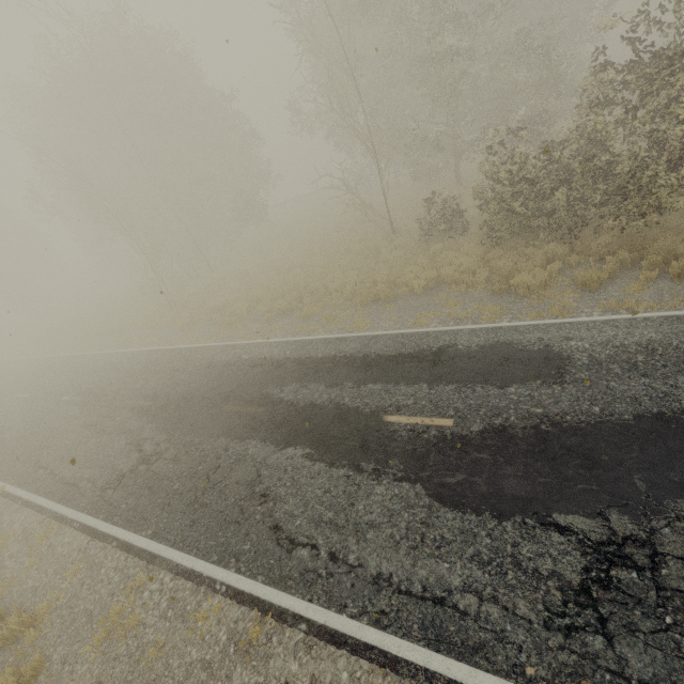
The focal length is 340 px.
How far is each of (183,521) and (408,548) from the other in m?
4.76

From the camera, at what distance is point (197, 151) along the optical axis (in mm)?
25656

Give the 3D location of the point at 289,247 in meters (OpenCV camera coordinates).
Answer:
(-3.86, -6.91, 24.97)

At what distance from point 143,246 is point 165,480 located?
17.2 metres

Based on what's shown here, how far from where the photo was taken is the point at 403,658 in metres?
4.23

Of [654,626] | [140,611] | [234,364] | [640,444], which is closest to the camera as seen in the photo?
[654,626]

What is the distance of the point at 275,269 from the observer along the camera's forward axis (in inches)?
818

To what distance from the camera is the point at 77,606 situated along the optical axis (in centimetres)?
651

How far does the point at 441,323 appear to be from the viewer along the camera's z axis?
10.3 m

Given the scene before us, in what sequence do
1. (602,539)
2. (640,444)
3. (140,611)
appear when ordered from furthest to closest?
(140,611), (640,444), (602,539)

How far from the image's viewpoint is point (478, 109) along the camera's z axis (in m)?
23.0

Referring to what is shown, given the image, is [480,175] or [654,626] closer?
[654,626]

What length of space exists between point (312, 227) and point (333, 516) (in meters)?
26.2

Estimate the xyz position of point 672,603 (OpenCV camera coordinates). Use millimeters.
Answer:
(3672, 2901, 3797)

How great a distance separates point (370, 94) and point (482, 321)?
21.3 metres

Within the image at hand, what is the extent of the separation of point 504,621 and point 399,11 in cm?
2197

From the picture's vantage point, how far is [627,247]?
9.84 m

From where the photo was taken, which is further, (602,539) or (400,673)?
(602,539)

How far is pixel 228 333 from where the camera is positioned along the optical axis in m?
15.4

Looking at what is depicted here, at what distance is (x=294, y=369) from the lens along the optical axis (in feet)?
34.4

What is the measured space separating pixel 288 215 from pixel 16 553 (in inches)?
1348

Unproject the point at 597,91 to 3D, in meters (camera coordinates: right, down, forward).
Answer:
(6.91, -6.76, 9.23)
